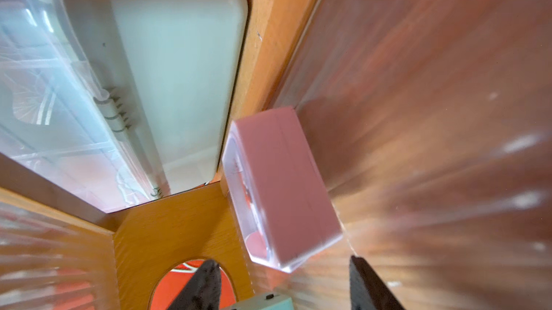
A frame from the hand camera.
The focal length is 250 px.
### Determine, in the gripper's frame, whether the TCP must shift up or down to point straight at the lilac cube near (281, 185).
up

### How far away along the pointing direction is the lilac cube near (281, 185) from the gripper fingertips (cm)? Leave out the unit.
1.7

